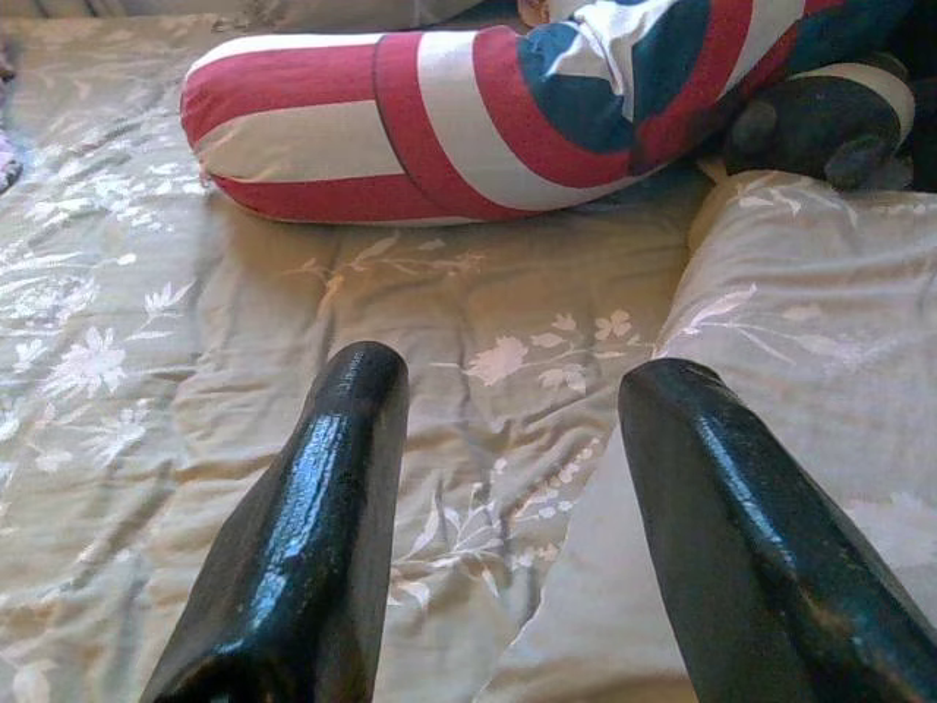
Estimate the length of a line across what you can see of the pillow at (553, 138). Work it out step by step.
Real size ≈ 20.2 cm
Edge pixels: (542, 25), (561, 207)
Apparent size = √((561 - 542)² + (207 - 25)²) = 183 px
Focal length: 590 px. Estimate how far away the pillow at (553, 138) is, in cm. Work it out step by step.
Depth = focal length × real size / apparent size = 590 × 20.2 / 183 = 65.1 cm
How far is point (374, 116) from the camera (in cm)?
59.8
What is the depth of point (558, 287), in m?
0.67
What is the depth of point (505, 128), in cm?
60.0
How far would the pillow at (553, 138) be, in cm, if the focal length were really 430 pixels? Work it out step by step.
Depth = focal length × real size / apparent size = 430 × 20.2 / 183 = 47.5 cm
